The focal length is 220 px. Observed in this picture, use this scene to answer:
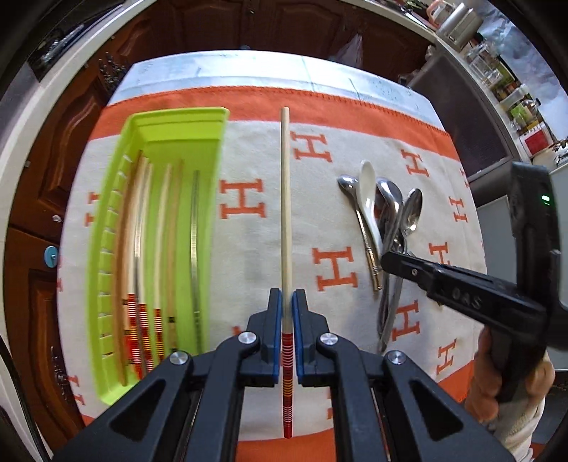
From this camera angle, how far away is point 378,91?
13.52 inches

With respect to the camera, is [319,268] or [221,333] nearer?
[221,333]

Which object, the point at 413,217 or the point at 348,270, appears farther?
the point at 413,217

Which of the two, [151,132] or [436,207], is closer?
[151,132]

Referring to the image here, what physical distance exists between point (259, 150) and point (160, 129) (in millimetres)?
122

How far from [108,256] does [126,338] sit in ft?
0.273

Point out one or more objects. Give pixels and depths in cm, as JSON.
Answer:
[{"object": "lime-green tray", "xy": [209, 117], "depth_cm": 20.3}]

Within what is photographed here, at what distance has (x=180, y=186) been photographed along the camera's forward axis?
21.4 cm

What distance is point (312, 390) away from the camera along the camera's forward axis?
0.184 m

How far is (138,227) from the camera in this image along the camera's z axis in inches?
7.46

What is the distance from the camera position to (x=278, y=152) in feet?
0.815

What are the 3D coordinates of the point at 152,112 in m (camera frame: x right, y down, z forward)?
(-0.144, -0.132, 0.184)

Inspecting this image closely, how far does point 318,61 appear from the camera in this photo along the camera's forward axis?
334mm

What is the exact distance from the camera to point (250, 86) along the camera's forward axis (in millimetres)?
272

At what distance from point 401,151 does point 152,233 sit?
0.358 m

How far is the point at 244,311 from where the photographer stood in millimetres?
197

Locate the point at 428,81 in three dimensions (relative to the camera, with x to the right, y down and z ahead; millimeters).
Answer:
(635, -671, 636)

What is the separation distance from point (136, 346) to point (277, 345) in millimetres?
180
